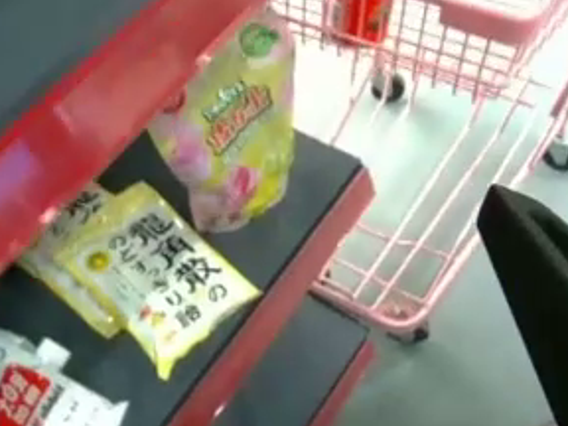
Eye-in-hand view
camera-to-point at (x=34, y=403) distance: 551 millimeters
depth at the point at (x=342, y=271): 1204 millimeters
depth at the point at (x=450, y=363): 1150 millimeters
deeper object, the point at (x=70, y=310) vs the point at (x=336, y=150): the point at (x=336, y=150)
distance from the point at (x=342, y=271) to the point at (x=200, y=233): 549 millimeters
the point at (x=200, y=233) observed depth: 697 millimeters
the point at (x=34, y=403)–the point at (x=336, y=150) distance: 428 millimeters
depth at the point at (x=281, y=213): 715 millimeters
